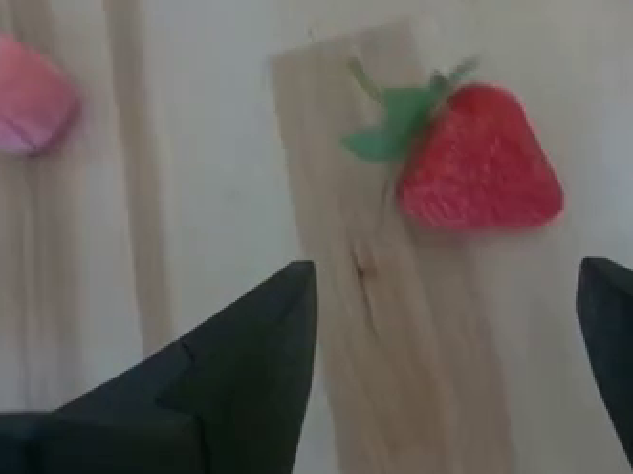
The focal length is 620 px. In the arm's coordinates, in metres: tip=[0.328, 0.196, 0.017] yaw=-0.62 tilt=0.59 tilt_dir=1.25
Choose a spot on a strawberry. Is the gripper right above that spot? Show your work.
Strawberry: pixel (475, 171)
Where the gripper would land: (466, 285)
Offset right in the image ≈ 0.005 m
Offset up in the image ≈ 0.021 m
Image right, in the arm's axes = (cos(yaw), sin(yaw)) = (cos(-0.62), sin(-0.62)) = (0.814, -0.581)
Image up, in the arm's axes = (-sin(yaw), cos(yaw)) = (0.581, 0.814)
Move = offset right × image right + offset up × image up = 0.005 × (0.814, -0.581) + 0.021 × (0.581, 0.814) = (0.016, 0.014) m
Goal = tip + move = (0.328, 0.196) + (0.016, 0.014) = (0.344, 0.210) m
Distance to move = √(0.016² + 0.014²) = 0.021 m
Lined up (within 0.02 m)? 0.021 ≥ 0.02, so no
